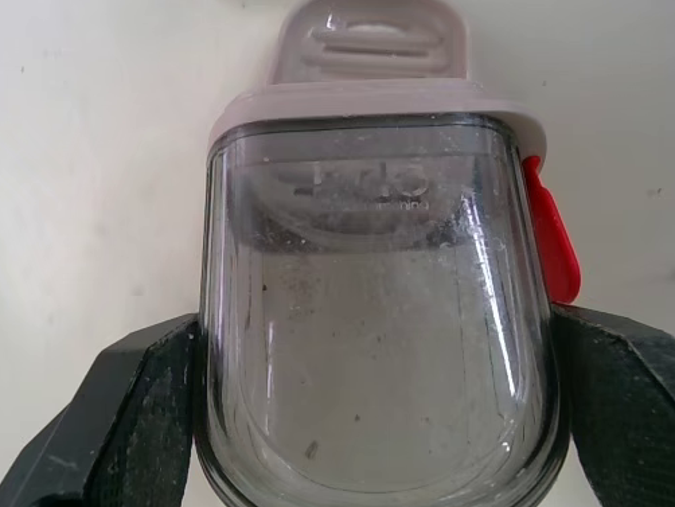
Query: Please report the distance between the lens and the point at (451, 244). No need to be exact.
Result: About 9 centimetres from the camera.
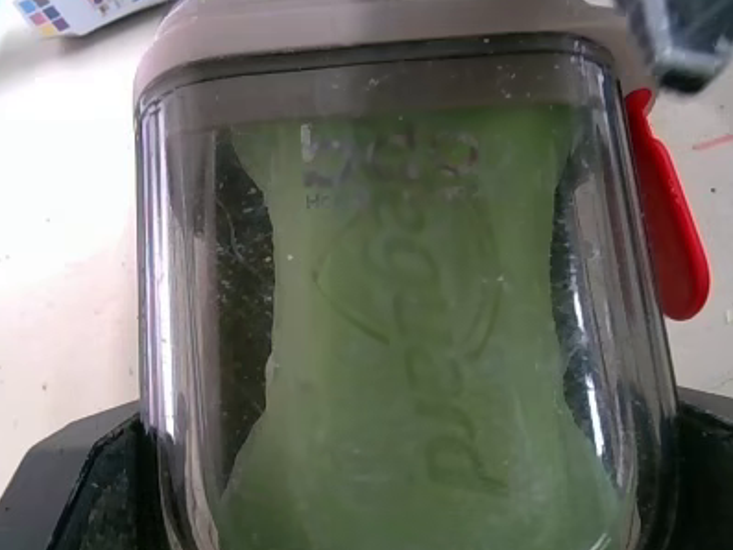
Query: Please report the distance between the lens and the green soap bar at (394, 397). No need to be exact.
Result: About 8 centimetres from the camera.
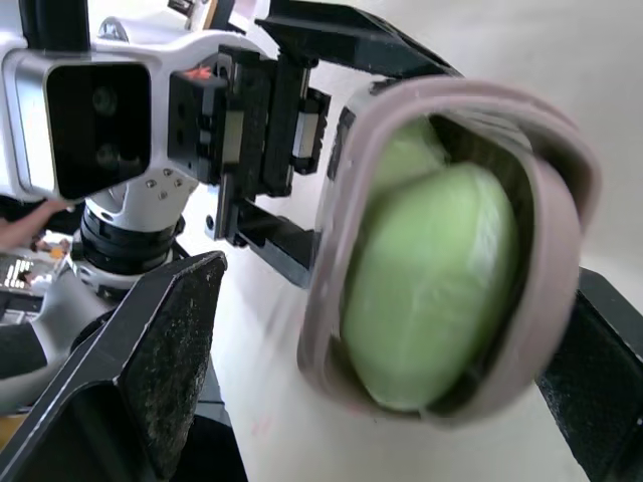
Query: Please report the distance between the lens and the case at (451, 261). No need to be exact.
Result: About 6 centimetres from the camera.
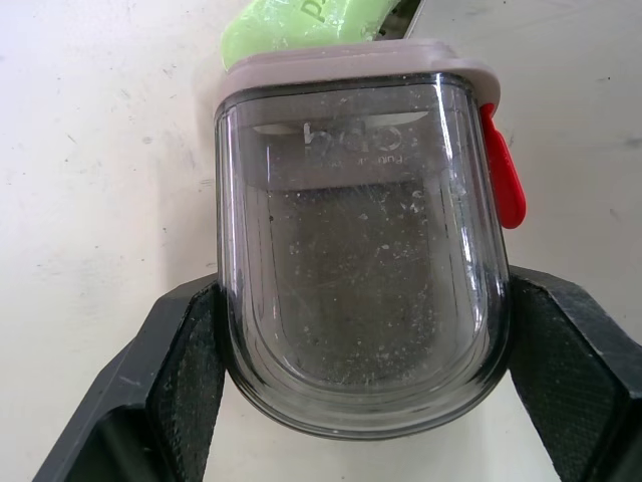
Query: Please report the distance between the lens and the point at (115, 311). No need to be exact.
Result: About 12 centimetres from the camera.
